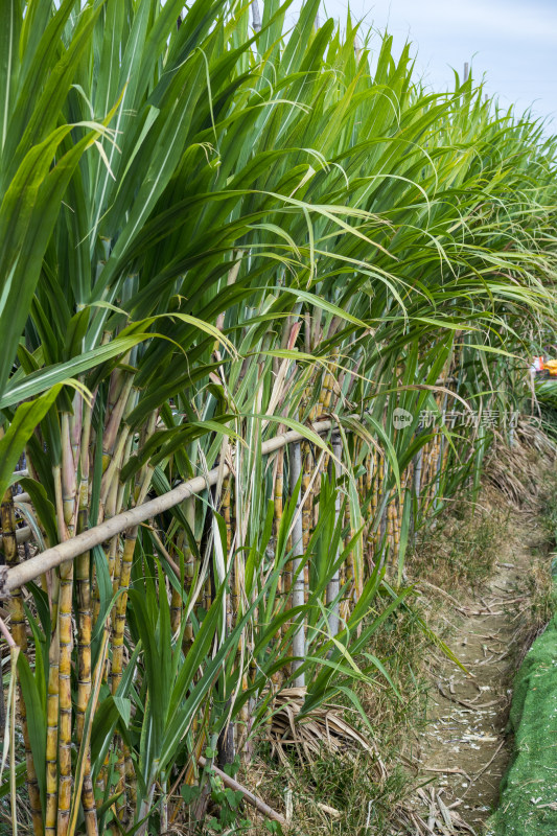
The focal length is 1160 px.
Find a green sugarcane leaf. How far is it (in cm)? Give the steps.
Location: (35, 720)
Edges: (22, 653), (43, 808)
Size in pixels = sqrt((43 - 22)**2 + (808 - 653)**2) = 156 px
Physical size ~ 38.0 cm
Depth = focal length * physical size / size in pixels = 1160 * 38.0 / 156 = 282.6 cm
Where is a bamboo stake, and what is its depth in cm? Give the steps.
Location: (246, 793)
Edges: (199, 758), (285, 825)
Size in pixels = sqrt((285 - 199)**2 + (825 - 758)**2) = 109 px
Physical size ~ 33.7 cm
Depth = focal length * physical size / size in pixels = 1160 * 33.7 / 109 = 358.6 cm
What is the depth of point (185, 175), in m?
2.854
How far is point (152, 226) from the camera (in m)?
2.727
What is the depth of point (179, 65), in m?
2.747
